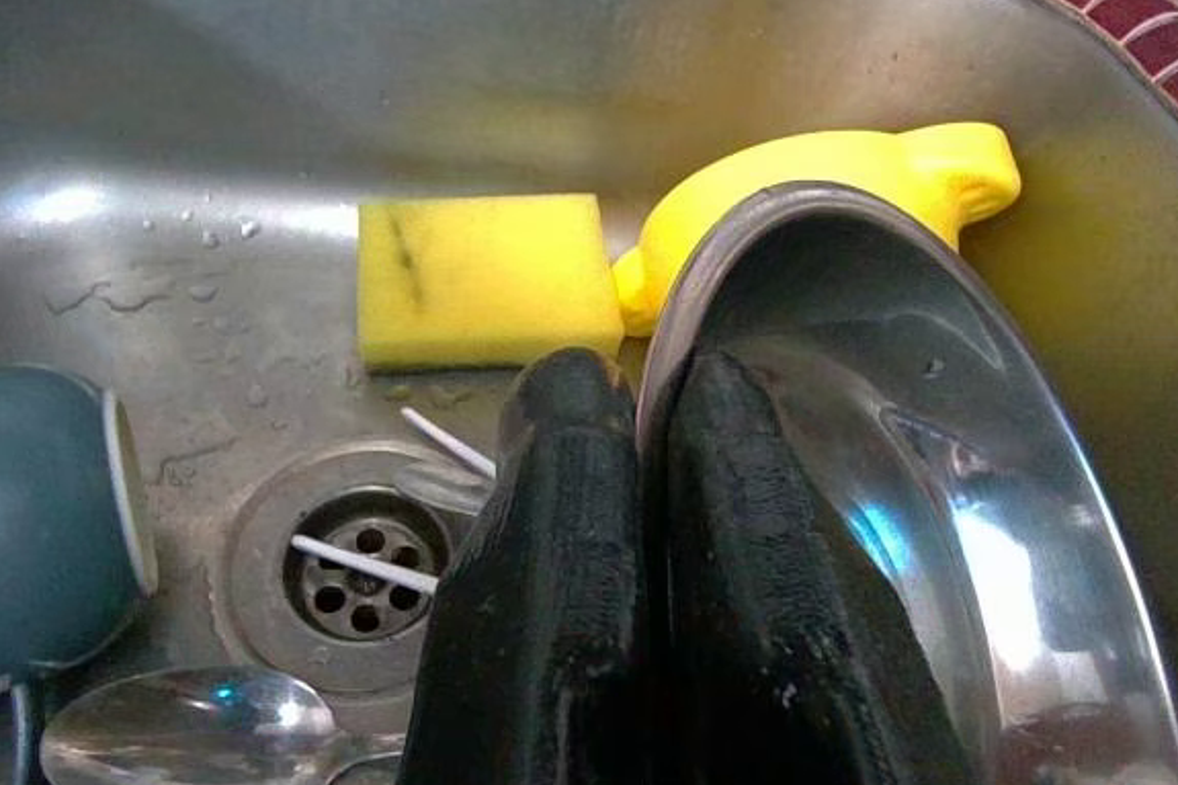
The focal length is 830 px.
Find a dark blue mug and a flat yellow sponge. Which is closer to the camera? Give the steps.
Dark blue mug: pixel (9, 531), depth ≈ 16.3 cm
Flat yellow sponge: pixel (482, 277), depth ≈ 28.3 cm
Comparison: 16.3 < 28.3
Answer: dark blue mug
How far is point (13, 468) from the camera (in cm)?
16.9
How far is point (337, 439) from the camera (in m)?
0.267
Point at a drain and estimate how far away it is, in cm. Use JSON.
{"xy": [351, 581], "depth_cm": 24.1}
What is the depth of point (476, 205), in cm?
29.7
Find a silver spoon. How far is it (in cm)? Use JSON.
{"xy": [191, 747], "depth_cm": 19.1}
